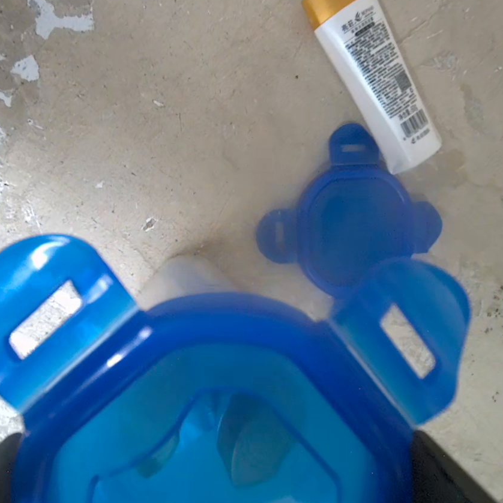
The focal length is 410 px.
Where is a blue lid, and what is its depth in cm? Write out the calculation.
Position in the image: (356, 222)
Edge pixels: (308, 278), (394, 175)
Span in the image = √((394 − 308)² + (278 − 175)²) = 134 px
True span ≈ 8.6 cm
Distance from the camera = focal length × true span / span in the image = 410 × 8.6 / 134 = 26.3 cm
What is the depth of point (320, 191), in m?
0.265
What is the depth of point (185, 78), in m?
0.253
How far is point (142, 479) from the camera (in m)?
0.084
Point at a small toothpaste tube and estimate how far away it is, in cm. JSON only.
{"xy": [344, 10], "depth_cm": 24.0}
